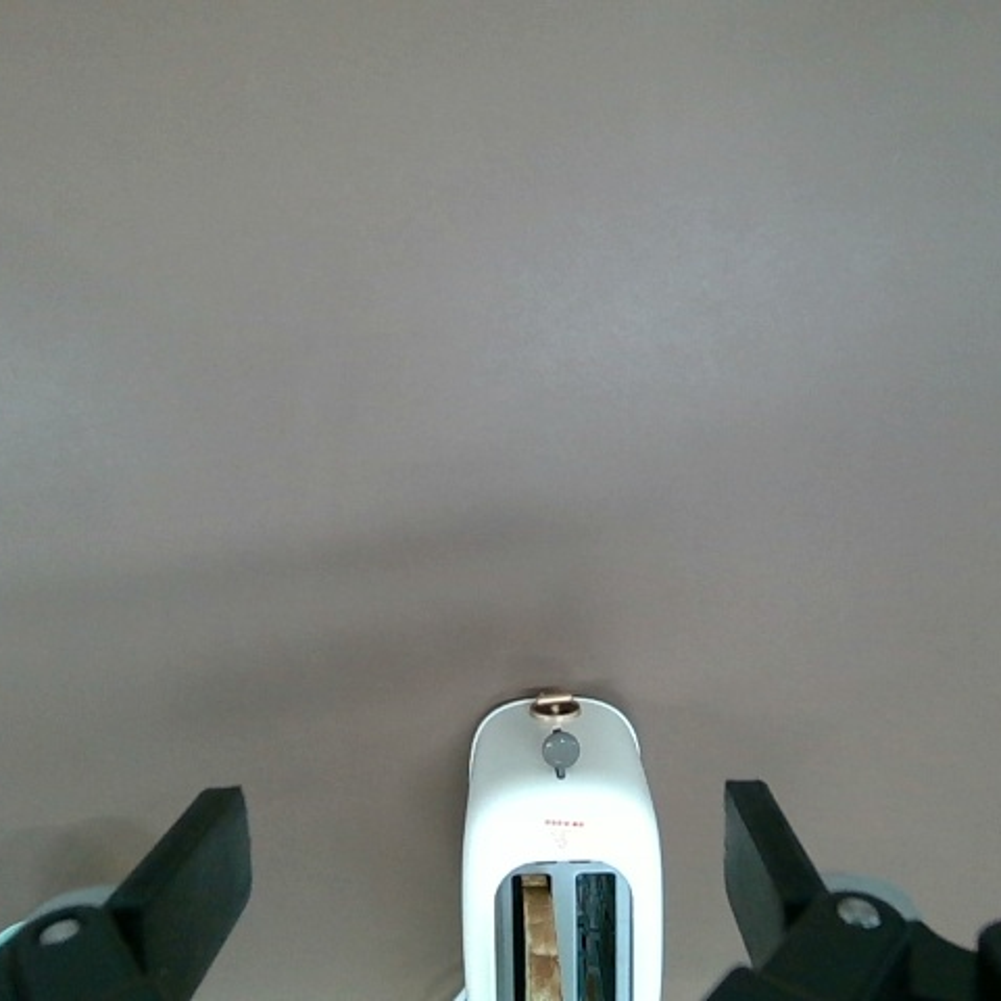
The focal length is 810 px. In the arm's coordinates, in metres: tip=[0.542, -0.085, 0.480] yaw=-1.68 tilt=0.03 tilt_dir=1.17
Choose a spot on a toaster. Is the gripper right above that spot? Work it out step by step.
Toaster: pixel (484, 837)
Spot straight below the gripper: (537, 513)
Gap right in the picture ≈ -0.036 m
Gap up in the picture ≈ -0.207 m
Picture right, in the arm's axes = (cos(yaw), sin(yaw)) = (cos(-1.68), sin(-1.68)) = (-0.109, -0.994)
Picture up, in the arm's axes = (-sin(yaw), cos(yaw)) = (0.994, -0.109)
Move = gap right × picture right + gap up × picture up = -0.036 × (-0.109, -0.994) + (-0.207) × (0.994, -0.109) = (-0.202, 0.058) m
New position = tip + move = (0.542, -0.085) + (-0.202, 0.058) = (0.340, -0.027) m
Length of the move = √((-0.202)² + 0.058²) = 0.210 m
Lined up (within 0.02 m)? 0.210 ≥ 0.02, so no
